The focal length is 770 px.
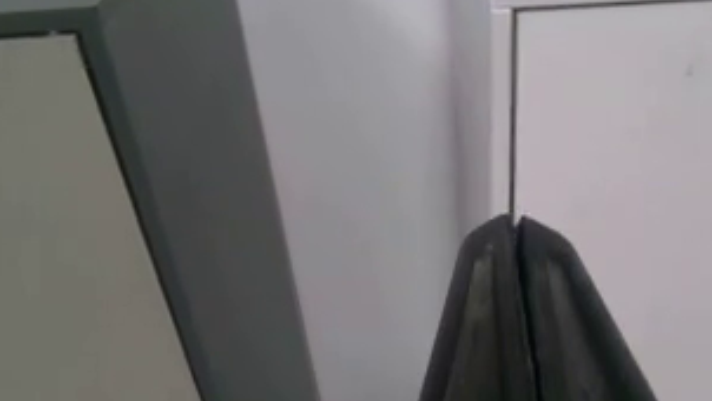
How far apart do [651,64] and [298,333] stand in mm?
428

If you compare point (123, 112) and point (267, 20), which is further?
point (267, 20)

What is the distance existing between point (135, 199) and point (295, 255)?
324 mm

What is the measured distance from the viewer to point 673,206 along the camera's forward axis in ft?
1.237

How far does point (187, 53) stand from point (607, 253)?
0.813ft

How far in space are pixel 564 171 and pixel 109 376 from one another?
258mm

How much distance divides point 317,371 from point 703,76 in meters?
0.513

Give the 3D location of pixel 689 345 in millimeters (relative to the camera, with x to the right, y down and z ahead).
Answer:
(197, 85, 429)

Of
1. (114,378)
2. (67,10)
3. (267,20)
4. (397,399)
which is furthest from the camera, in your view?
(397,399)

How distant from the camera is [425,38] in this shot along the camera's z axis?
0.567m

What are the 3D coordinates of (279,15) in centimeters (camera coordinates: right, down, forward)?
(-5.1, -12.8, 56.6)

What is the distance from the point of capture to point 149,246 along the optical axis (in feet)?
1.223

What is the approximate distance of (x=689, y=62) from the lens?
0.338 meters

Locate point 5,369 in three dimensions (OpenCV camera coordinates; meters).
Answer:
(-0.180, 0.089, 0.417)

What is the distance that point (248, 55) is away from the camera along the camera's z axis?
582mm

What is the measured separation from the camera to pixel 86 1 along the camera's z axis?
0.325 m

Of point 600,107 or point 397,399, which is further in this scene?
point 397,399

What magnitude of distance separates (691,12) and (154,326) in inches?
11.54

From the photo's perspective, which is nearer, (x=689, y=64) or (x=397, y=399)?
(x=689, y=64)

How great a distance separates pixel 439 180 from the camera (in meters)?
0.627

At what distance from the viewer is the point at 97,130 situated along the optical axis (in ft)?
1.112

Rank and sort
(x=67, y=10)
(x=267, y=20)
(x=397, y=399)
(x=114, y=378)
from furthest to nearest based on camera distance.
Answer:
(x=397, y=399), (x=267, y=20), (x=114, y=378), (x=67, y=10)

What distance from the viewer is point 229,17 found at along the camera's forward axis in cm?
53.6
